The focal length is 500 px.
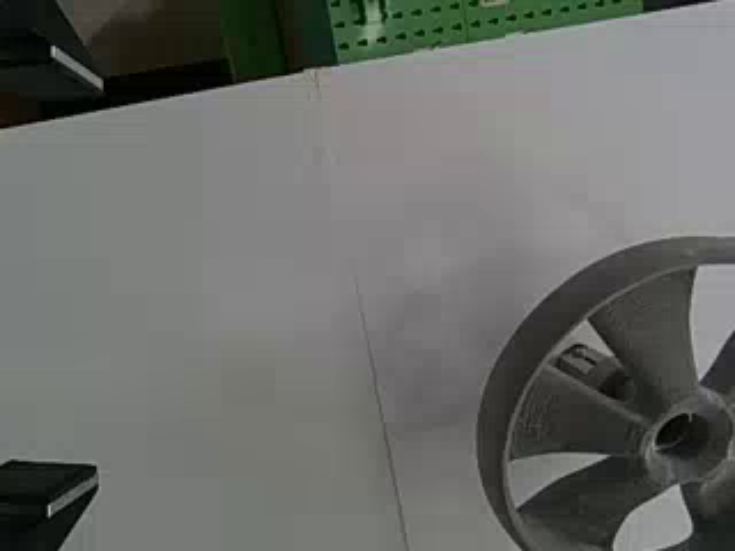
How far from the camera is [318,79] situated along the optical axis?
393mm

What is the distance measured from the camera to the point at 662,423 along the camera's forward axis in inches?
14.74

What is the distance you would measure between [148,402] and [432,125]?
340 mm

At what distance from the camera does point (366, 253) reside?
429mm

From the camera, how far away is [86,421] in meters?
0.410

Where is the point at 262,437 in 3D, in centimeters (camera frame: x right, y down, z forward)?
(-9.6, 14.7, 44.5)

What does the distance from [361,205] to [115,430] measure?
0.289 meters

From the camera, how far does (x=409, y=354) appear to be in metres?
0.457

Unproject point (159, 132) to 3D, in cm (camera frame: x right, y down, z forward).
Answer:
(-16.2, -11.2, 37.6)

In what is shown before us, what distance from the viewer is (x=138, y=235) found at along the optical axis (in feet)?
1.274

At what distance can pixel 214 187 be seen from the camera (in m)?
0.393

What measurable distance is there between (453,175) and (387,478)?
0.291 metres

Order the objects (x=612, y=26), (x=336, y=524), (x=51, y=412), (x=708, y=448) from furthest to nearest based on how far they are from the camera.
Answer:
(x=336, y=524)
(x=612, y=26)
(x=51, y=412)
(x=708, y=448)

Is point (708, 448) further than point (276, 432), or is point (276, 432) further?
point (276, 432)

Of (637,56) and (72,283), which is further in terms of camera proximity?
(637,56)

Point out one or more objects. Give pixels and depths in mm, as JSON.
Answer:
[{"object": "short cylindrical stub", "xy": [593, 368], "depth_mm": 441}]

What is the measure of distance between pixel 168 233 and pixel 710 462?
446mm

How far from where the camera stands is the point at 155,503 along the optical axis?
1.435ft
